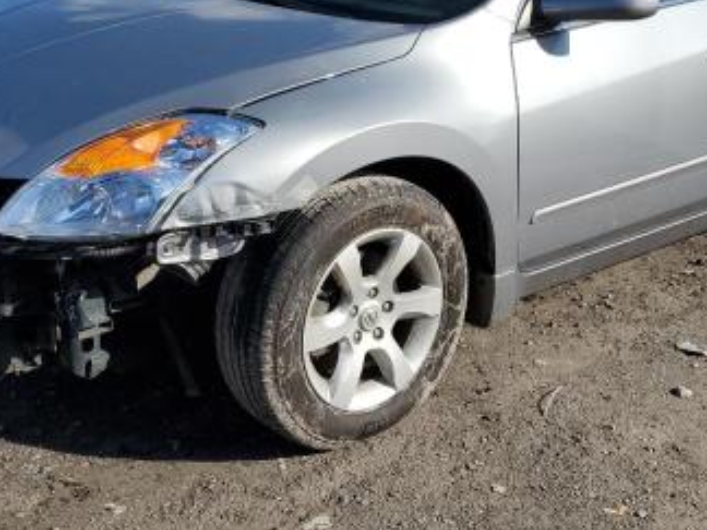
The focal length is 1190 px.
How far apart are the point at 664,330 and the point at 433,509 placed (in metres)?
1.50

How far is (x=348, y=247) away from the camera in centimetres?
323

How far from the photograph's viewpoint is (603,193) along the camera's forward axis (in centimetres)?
390

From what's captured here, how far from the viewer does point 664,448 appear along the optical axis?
11.6 ft

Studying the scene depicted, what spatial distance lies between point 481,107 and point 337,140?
551 mm

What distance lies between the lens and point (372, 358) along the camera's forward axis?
3.48 metres

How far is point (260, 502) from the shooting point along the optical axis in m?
3.25

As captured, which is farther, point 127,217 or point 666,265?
point 666,265

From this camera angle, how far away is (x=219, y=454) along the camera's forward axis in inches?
137

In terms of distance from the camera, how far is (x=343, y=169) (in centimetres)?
318

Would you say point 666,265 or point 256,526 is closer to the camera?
point 256,526

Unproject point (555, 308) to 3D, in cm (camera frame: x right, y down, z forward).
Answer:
(77, 16, 451)

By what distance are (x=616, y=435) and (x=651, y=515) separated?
44cm

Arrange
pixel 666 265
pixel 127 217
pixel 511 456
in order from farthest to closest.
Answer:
pixel 666 265 → pixel 511 456 → pixel 127 217

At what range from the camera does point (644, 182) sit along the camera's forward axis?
4025mm

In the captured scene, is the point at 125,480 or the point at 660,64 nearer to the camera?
the point at 125,480

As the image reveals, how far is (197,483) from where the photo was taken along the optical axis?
334 cm

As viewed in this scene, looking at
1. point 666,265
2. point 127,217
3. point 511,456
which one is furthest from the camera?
point 666,265

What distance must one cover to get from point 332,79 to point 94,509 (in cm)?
132

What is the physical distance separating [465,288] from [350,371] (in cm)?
47

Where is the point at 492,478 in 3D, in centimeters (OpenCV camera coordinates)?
(39, 59, 335)

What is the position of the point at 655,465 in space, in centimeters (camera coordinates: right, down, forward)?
(87, 57, 343)

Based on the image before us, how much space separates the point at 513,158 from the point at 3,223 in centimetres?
151
